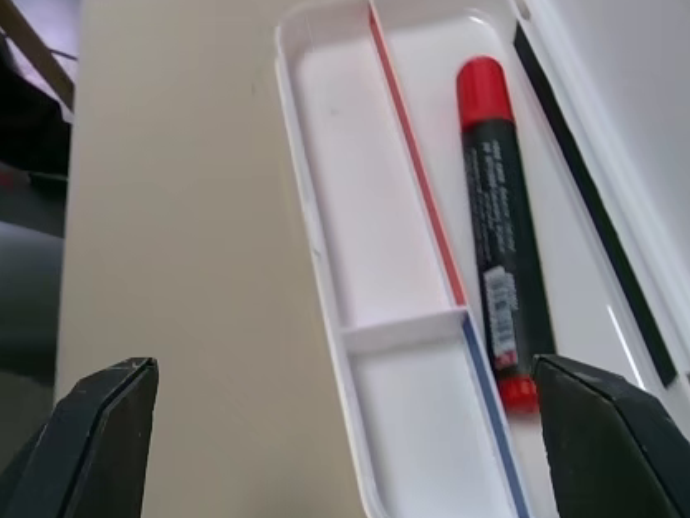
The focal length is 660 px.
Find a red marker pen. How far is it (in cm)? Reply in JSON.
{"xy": [520, 331], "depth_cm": 17.5}
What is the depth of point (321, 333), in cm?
19.9
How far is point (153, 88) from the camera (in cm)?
25.0
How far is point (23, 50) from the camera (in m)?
1.132
